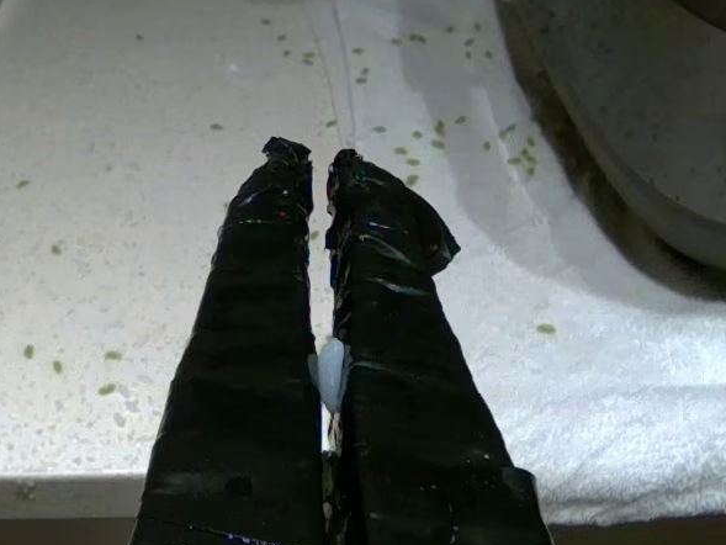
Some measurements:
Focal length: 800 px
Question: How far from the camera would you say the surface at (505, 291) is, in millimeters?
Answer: 429 mm

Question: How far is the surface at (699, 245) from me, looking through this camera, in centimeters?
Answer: 40.2 cm

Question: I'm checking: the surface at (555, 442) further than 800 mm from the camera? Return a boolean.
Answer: false

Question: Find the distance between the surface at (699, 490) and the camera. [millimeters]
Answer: 370 mm

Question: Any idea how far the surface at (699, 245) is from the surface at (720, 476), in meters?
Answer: 0.104 m

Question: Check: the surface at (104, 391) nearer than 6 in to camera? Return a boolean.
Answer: false

